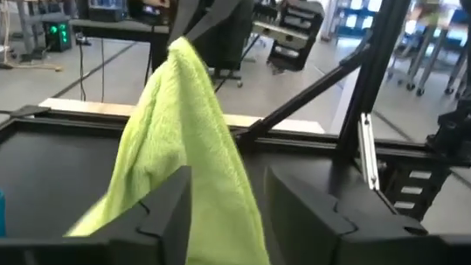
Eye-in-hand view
how should u move the fingers to reach the towel at pixel (183, 136) (side, height, depth)
Options: 0.8 inches to the left, 0.2 inches up and 1.3 inches forward | 0.8 inches to the right, 0.2 inches up and 1.3 inches forward
0.8 inches to the left, 0.2 inches up and 1.3 inches forward

